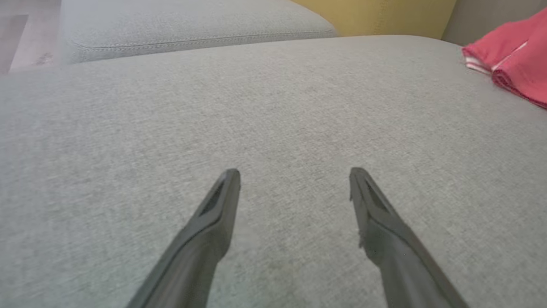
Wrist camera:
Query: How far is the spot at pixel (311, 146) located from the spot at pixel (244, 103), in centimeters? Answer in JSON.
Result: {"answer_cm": 6.4}
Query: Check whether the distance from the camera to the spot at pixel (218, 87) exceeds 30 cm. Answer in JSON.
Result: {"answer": false}
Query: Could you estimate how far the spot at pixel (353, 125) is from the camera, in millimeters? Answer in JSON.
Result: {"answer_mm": 191}
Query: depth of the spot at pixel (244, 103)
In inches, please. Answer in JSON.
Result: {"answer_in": 7.9}
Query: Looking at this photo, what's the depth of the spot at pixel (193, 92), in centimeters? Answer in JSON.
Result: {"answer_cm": 21.0}
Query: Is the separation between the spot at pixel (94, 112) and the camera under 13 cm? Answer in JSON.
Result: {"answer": false}
